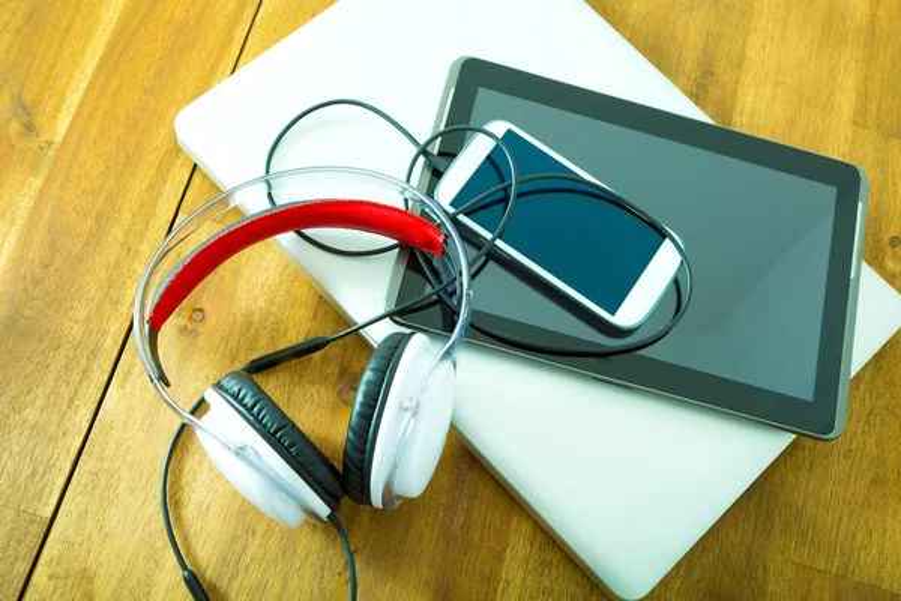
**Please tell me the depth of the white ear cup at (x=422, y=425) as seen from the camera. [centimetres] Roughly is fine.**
54 cm

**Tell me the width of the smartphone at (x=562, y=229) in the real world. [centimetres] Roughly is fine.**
6 cm

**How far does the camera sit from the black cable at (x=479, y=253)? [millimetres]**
596 mm

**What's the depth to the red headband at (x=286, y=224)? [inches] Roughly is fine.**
23 in

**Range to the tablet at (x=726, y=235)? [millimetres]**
619 mm

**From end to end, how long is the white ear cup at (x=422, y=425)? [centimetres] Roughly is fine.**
8 cm

